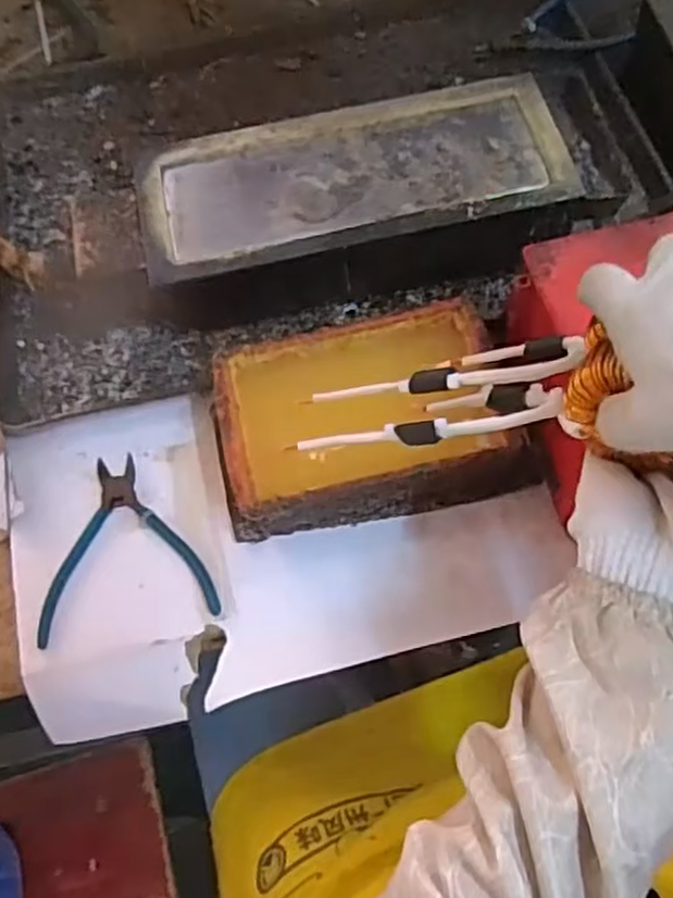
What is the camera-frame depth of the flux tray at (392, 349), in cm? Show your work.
Opposite edges: (230, 518), (536, 450)
True size across the view ≈ 23.1 cm
Size in the image = √((536 - 230)² + (518 - 450)²) = 313 px
Focal length ≈ 770 px
Depth = focal length · true size / size in the image = 770 · 23.1 / 313 = 56.8 cm
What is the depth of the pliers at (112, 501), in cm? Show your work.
Opposite edges: (129, 454), (40, 649)
True size across the view ≈ 15.8 cm
Size in the image = √((129 - 40)² + (649 - 454)²) = 214 px
Depth = focal length · true size / size in the image = 770 · 15.8 / 214 = 56.9 cm
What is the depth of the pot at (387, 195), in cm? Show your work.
Opposite edges: (142, 246), (570, 148)
True size across the view ≈ 37.1 cm
Size in the image = √((570 - 142)² + (246 - 148)²) = 439 px
Depth = focal length · true size / size in the image = 770 · 37.1 / 439 = 65.1 cm
